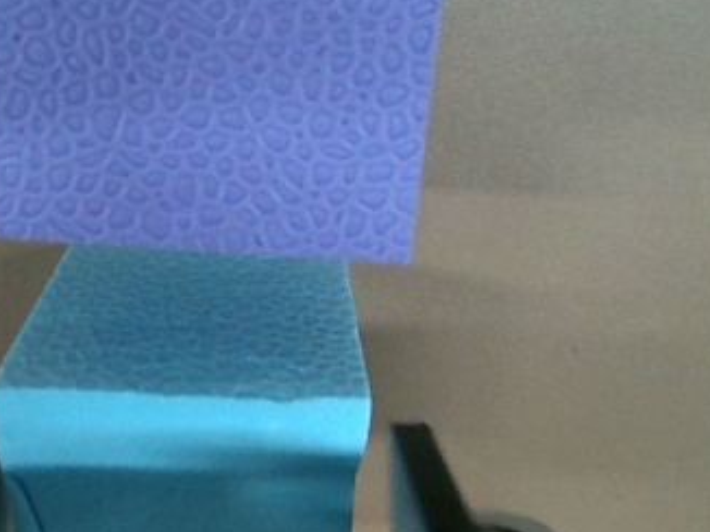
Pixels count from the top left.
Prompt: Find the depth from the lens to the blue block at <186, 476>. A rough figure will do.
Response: 0.12 metres

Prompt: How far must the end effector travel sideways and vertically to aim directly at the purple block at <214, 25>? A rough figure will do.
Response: 0.01 metres right, 0.08 metres up

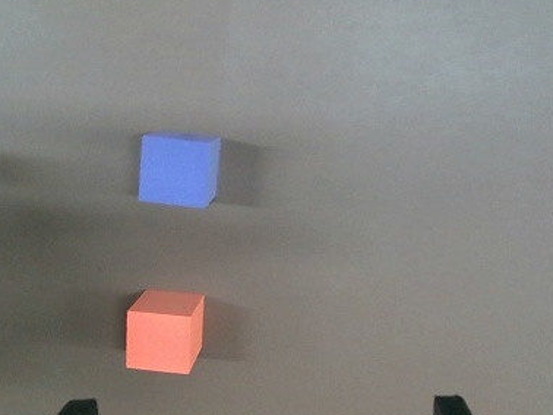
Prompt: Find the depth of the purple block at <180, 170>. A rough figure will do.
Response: 0.50 metres

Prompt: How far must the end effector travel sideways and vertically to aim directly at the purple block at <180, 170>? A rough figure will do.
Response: 0.10 metres left, 0.05 metres up

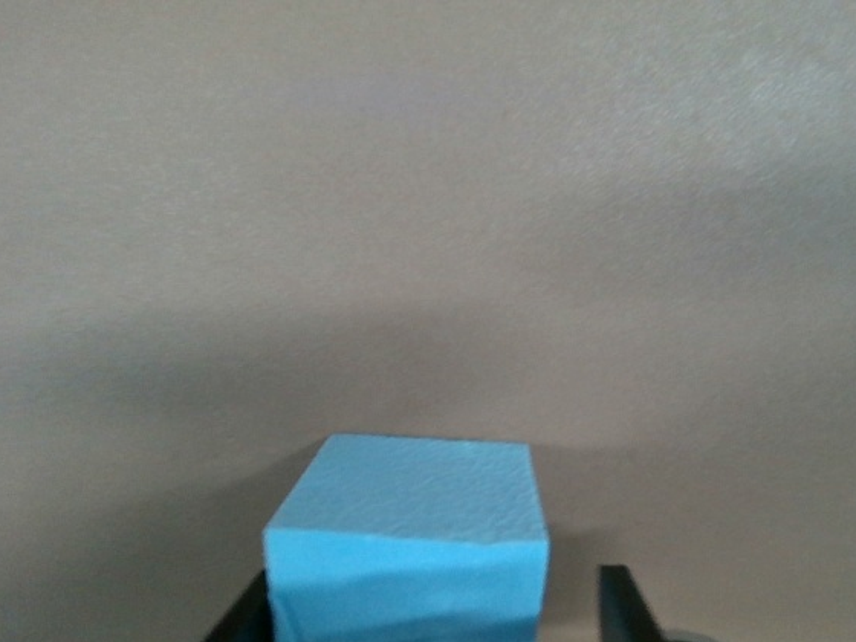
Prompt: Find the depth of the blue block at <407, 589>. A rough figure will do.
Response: 0.12 metres

